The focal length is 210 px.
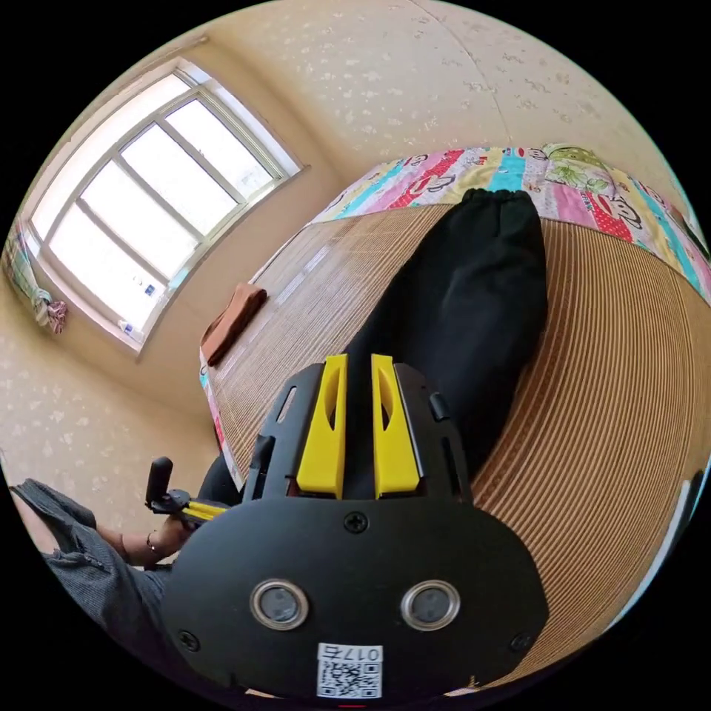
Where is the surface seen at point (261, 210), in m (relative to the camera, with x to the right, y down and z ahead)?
(-0.662, -1.055, 1.118)

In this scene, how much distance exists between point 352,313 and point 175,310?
133.9 cm

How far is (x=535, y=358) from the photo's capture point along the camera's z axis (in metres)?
0.210

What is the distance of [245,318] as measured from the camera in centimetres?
69.7

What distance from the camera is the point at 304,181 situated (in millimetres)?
1193

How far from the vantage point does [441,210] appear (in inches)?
17.44

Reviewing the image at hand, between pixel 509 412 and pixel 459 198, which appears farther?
pixel 459 198

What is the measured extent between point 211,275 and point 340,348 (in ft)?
4.237

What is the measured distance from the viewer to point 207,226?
1069 millimetres

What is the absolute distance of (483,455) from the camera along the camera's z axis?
19.7 centimetres

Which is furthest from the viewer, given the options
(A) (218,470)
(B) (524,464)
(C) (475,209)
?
(A) (218,470)

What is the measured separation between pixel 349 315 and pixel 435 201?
0.460m

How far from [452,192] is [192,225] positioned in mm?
1589

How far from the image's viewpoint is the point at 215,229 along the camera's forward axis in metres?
1.096

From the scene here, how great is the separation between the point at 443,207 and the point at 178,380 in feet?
5.870

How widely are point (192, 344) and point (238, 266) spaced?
621mm

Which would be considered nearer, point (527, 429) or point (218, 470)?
point (527, 429)

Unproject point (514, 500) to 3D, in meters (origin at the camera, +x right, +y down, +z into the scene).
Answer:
(0.173, 0.150, 0.156)

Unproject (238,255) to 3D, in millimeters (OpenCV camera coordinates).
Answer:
(-801, -729, 1158)

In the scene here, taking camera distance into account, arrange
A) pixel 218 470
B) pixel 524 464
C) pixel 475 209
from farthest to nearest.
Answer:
pixel 218 470 → pixel 475 209 → pixel 524 464

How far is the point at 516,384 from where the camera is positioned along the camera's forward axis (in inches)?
8.30

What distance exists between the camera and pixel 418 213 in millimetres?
487
